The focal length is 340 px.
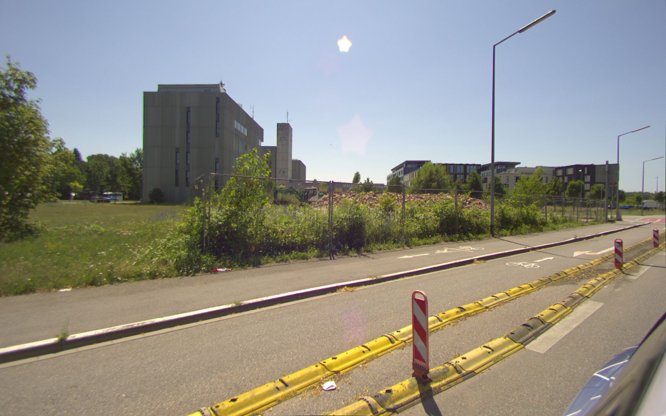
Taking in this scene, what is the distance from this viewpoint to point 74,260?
701 centimetres

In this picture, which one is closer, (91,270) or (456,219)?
(91,270)

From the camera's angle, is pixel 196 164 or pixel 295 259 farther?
pixel 196 164

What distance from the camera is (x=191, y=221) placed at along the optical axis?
8.26 meters

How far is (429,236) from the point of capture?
41.8 feet

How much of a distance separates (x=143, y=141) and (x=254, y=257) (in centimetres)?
7799

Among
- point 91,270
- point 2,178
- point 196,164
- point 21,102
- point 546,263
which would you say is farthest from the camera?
point 196,164

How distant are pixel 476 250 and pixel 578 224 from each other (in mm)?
17876

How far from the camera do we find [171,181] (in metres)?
74.2

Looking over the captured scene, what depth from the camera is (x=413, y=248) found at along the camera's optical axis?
35.6 ft

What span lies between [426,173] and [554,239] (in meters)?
49.4

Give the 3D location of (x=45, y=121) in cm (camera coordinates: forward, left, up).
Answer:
(1121, 921, 260)

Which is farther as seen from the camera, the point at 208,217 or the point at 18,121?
the point at 18,121

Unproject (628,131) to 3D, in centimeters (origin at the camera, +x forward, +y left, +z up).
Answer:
(3376, -2939, 685)

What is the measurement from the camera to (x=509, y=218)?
17.5 meters

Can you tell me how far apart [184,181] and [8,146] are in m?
67.2

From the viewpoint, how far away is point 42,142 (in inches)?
396

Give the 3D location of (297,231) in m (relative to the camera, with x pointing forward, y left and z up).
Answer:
(9.22, 0.82, -0.69)

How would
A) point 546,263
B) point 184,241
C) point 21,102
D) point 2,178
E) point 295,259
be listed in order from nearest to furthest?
point 184,241 < point 295,259 < point 546,263 < point 2,178 < point 21,102

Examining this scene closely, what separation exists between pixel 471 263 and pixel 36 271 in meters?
9.13

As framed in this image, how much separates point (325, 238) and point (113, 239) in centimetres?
631

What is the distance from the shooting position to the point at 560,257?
10328 mm

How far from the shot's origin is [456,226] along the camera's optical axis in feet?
46.1
